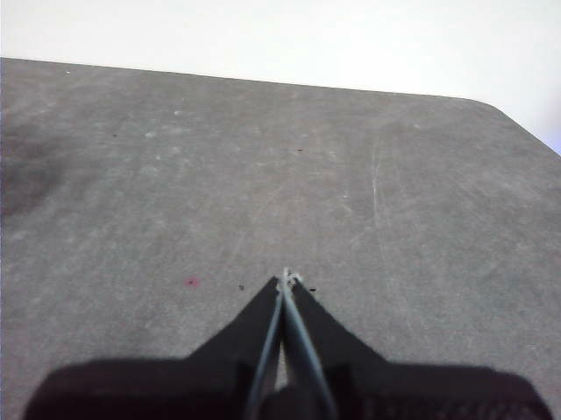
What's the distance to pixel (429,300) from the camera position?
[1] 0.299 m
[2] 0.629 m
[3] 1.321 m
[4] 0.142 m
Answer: [1]
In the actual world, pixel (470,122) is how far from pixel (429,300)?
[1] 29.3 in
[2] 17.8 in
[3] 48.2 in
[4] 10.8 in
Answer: [2]
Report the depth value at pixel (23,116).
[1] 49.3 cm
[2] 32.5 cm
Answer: [1]
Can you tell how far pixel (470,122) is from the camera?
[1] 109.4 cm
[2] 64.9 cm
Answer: [2]
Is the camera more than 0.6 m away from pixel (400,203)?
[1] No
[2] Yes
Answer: [1]
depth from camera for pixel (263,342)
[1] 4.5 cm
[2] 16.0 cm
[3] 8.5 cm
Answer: [3]
